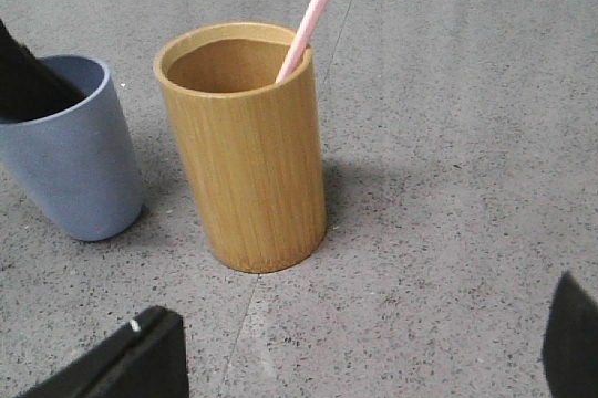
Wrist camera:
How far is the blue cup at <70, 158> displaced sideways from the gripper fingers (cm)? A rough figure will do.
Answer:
Left by 17 cm.
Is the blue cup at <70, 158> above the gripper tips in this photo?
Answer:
Yes.
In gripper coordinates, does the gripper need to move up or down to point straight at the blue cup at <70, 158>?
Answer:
Down.
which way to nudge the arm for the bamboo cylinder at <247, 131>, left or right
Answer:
Left.
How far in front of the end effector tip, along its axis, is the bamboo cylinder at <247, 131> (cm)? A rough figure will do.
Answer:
17 cm.
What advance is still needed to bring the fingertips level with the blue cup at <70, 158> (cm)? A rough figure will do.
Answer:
20 cm.
